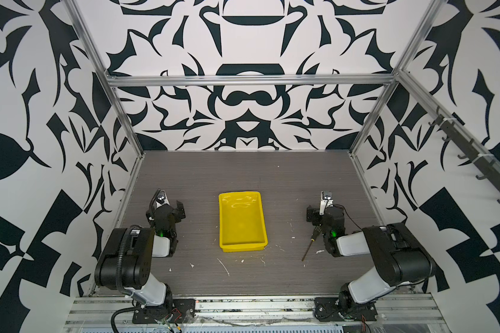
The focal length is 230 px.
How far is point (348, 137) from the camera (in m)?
1.21
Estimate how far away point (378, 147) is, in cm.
107.2
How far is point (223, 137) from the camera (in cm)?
122.8
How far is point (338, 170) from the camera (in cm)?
118.9
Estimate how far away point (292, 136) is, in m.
1.22
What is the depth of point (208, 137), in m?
1.22
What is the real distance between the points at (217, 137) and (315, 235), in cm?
68.7
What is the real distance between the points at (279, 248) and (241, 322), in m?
0.29
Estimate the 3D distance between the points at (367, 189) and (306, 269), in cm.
56.3
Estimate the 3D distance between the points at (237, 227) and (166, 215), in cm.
34.0
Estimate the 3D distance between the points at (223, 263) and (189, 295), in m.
0.16
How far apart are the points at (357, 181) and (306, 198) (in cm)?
31.1
